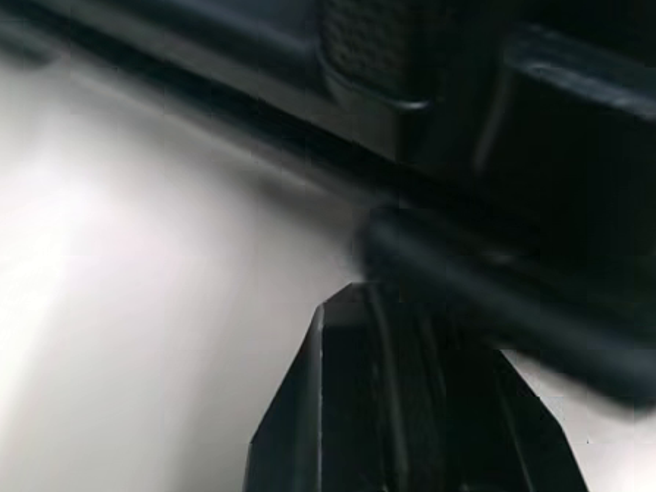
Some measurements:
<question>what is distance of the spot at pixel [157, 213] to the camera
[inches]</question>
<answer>approx. 4.3 in</answer>
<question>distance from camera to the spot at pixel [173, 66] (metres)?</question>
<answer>approx. 0.075 m</answer>
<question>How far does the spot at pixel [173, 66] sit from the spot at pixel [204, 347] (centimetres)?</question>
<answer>approx. 4.6 cm</answer>
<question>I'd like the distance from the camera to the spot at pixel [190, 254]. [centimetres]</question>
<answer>approx. 10.5 cm</answer>
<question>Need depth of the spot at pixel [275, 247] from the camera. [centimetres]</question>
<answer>approx. 10.3 cm</answer>
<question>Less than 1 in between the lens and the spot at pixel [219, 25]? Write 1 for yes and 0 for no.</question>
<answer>0</answer>
